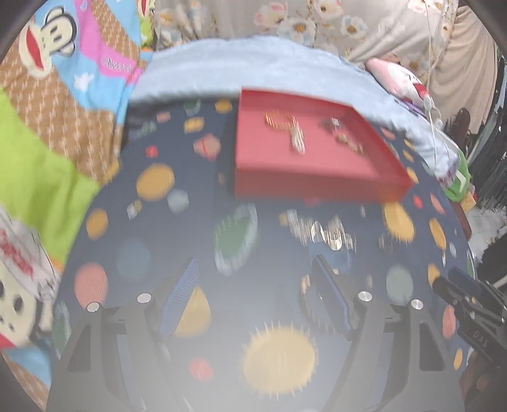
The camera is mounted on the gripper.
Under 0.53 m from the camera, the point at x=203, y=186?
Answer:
yes
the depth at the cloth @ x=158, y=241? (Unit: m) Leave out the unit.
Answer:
0.179
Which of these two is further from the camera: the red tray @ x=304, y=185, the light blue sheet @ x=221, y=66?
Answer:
light blue sheet
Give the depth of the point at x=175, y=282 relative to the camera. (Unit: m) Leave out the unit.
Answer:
0.083
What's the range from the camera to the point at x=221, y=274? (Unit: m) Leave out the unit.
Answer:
0.168
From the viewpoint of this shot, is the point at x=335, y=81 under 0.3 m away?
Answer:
no
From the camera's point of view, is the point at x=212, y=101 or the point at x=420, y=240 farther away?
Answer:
point at x=212, y=101
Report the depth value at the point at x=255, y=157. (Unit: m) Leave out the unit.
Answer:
0.265
